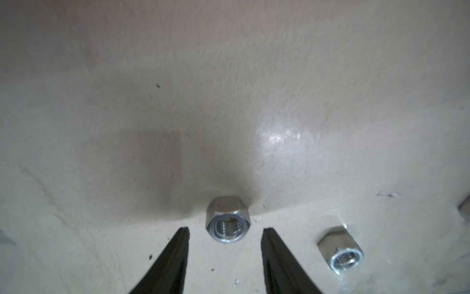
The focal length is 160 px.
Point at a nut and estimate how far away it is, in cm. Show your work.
Position in the image: (227, 217)
Edges: (228, 196), (228, 242)
Size in the image = 242 - 196 = 46 px
Real size ≈ 2.6 cm
Depth = focal length · real size / size in the image = 160 · 2.6 / 46 = 9.0 cm
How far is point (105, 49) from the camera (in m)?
0.064
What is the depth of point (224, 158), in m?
0.086
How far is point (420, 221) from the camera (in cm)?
11.5
